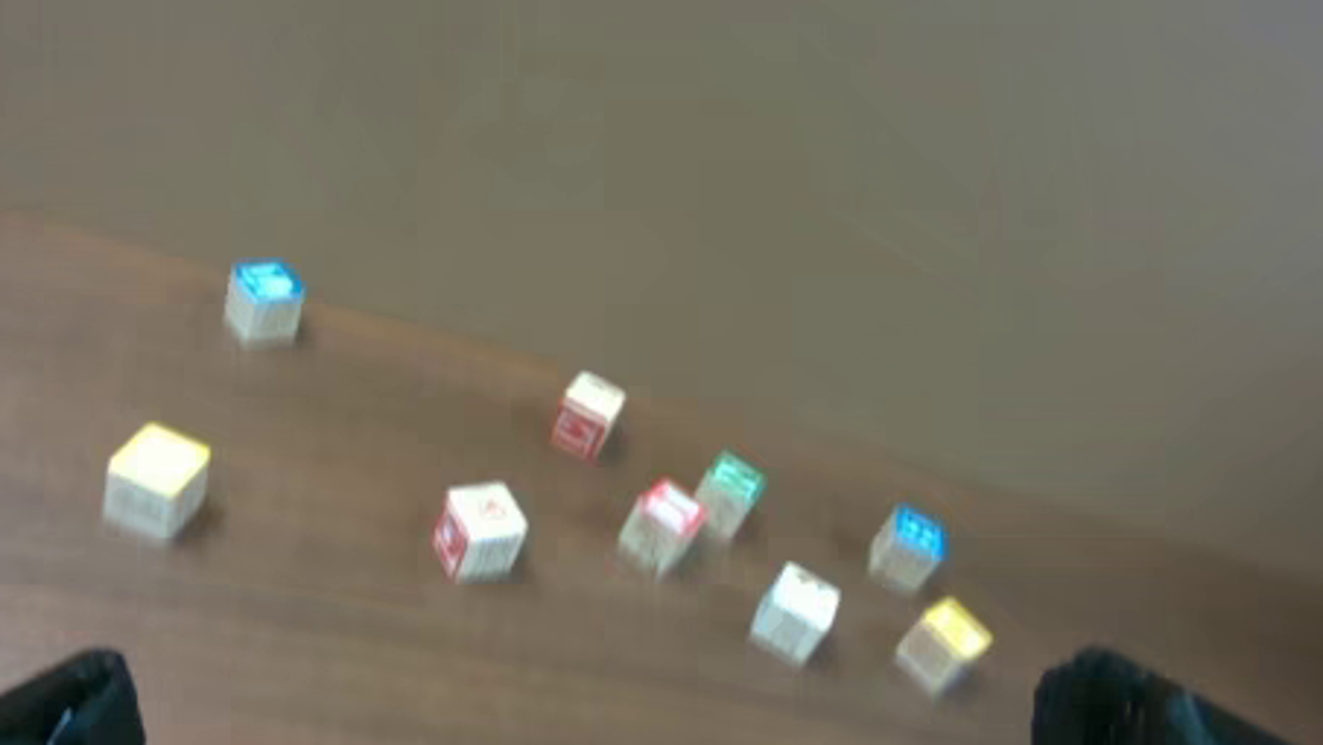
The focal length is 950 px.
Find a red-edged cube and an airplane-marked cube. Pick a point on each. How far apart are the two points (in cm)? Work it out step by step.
Red-edged cube: pixel (594, 395), depth ≈ 54.1 cm
Airplane-marked cube: pixel (159, 463), depth ≈ 38.8 cm
Offset across the image ≈ 17.8 cm
Depth offset = 54.1 - 38.8 = 15.3 cm
Total distance = √(offset across the image² + depth offset²) = √(17.8² + 15.3²) = 23.5 cm
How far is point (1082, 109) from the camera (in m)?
0.528
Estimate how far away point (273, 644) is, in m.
0.376
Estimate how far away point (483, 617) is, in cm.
42.4
